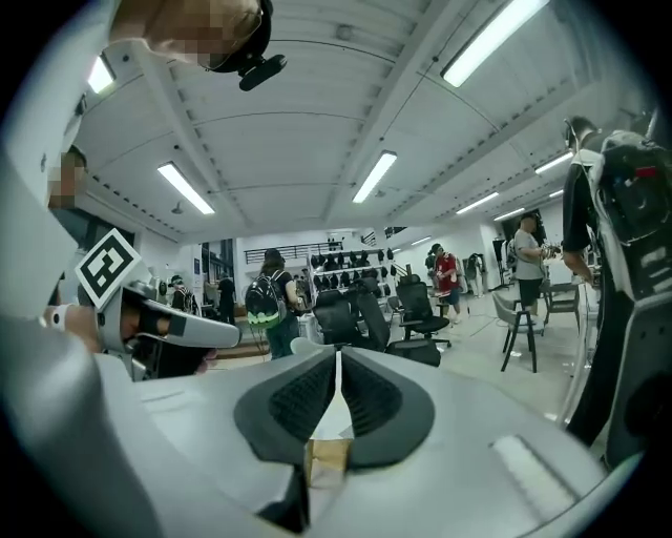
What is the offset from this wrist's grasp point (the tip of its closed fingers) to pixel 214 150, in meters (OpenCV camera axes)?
(-1.447, -1.488, 1.271)

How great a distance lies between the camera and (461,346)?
5.763 ft

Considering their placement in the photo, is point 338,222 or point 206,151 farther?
point 338,222

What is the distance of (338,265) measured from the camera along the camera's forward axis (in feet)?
11.166

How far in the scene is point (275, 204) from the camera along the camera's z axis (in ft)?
9.679

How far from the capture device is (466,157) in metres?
1.900

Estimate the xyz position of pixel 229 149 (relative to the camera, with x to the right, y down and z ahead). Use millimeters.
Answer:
(-1285, -1457, 1450)

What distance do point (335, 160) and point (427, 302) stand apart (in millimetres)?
2539

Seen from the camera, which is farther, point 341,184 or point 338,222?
point 338,222

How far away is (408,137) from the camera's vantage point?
166.1 centimetres

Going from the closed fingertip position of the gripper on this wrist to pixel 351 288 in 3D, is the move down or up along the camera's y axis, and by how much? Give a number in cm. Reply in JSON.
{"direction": "down", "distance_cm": 30.1}

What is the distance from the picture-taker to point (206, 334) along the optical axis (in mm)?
119

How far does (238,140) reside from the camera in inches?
53.81

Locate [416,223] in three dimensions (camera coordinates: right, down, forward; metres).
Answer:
(2.491, -1.408, 4.455)

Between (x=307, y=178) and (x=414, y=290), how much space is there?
2481mm

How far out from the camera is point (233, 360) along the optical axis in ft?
7.977

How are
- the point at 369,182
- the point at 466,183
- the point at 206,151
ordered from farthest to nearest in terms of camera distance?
the point at 466,183 → the point at 369,182 → the point at 206,151

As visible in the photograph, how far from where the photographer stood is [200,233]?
3.232m

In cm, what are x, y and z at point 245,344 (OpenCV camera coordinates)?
(-194.5, 162.4, 299.5)

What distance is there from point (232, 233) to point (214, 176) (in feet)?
6.511

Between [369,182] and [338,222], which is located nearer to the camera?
[369,182]

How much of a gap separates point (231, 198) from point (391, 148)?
8.769 feet

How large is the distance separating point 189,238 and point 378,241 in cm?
503.6

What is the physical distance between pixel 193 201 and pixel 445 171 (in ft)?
13.835

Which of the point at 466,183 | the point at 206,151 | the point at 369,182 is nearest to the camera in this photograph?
the point at 206,151

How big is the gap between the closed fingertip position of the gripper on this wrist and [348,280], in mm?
3239

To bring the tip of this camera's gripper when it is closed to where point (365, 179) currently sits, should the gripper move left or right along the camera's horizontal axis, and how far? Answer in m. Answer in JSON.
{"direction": "right", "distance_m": 0.447}
